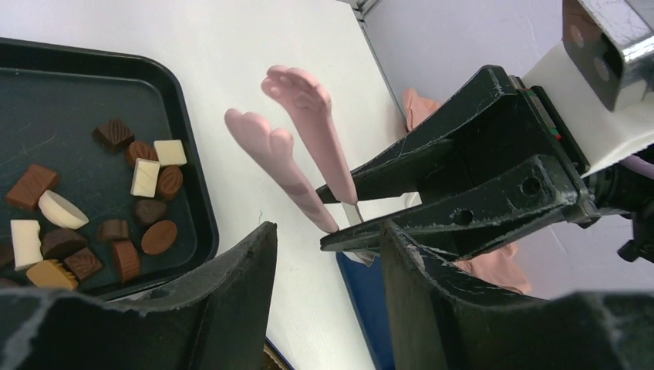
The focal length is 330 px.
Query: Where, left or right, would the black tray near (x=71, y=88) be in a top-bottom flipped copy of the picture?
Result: left
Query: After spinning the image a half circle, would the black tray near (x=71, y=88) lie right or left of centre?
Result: right
